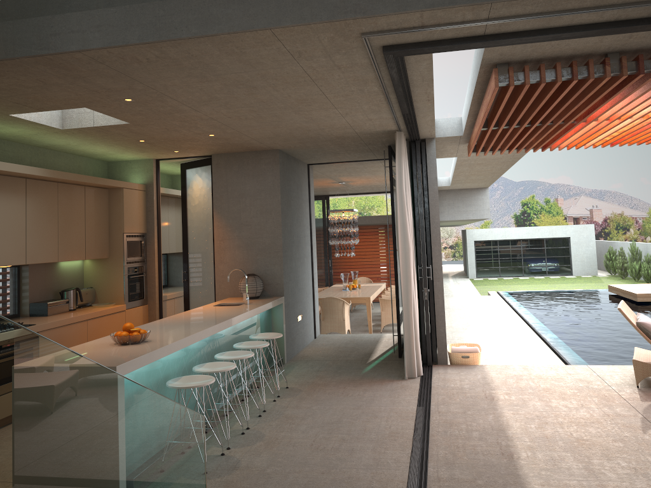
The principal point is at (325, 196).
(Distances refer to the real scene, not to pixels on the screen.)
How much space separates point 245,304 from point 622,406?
4.19 meters

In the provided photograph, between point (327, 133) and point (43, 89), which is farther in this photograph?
point (327, 133)

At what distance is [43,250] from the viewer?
6.38m

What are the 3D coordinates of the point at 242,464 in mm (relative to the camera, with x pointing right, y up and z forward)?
(-629, -2031, 4257)

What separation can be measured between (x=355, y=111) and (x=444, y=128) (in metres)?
2.17

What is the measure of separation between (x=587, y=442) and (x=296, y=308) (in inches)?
183

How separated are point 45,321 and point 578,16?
19.3 ft

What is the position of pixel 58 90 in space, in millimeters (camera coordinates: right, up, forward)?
(-2132, 849, 4481)

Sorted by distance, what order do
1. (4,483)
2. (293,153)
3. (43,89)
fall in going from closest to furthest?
(4,483), (43,89), (293,153)

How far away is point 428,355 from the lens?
7149 millimetres

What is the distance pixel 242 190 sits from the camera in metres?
7.96

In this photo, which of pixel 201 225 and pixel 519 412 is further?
pixel 201 225

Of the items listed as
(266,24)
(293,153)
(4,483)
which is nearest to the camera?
(4,483)

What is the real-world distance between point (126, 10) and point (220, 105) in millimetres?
1737

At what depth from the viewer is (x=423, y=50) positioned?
12.3 ft

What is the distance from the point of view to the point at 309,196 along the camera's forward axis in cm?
957

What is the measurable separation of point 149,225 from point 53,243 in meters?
1.76

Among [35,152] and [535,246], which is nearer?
[35,152]

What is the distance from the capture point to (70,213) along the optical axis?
6.89 metres

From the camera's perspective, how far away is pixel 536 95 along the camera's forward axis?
14.8 ft

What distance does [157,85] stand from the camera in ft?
14.6

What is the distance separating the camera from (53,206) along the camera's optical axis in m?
6.59

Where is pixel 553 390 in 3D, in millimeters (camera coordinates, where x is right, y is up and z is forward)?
(2403, -2042, 5924)
